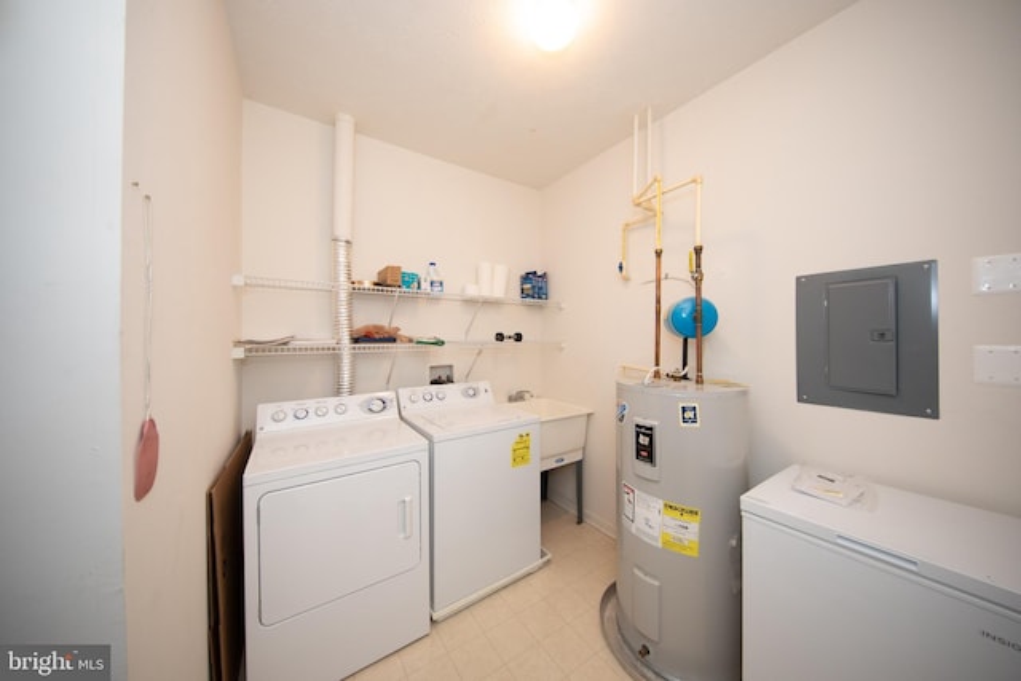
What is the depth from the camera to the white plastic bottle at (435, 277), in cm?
229.9
